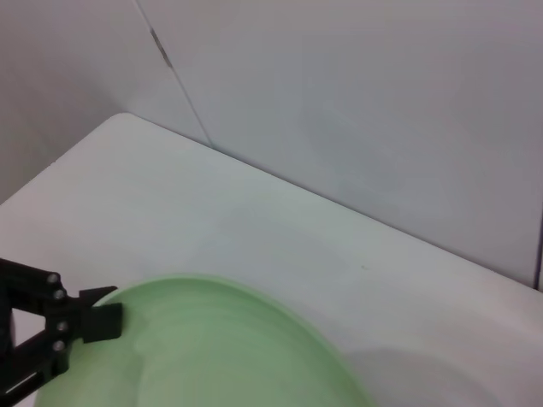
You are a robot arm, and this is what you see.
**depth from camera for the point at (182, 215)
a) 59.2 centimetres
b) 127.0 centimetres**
a) 59.2 centimetres

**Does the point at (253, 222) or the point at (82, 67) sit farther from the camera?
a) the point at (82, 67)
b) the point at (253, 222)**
a) the point at (82, 67)

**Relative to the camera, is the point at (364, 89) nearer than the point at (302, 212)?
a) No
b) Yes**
b) Yes

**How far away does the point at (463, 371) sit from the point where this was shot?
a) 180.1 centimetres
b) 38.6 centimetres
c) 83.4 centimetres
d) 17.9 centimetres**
b) 38.6 centimetres

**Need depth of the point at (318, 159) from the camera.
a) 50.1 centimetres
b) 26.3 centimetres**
a) 50.1 centimetres

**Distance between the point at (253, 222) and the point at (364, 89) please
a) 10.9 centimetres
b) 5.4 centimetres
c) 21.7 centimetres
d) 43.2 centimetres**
c) 21.7 centimetres

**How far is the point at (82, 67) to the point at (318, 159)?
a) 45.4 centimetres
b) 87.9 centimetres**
a) 45.4 centimetres

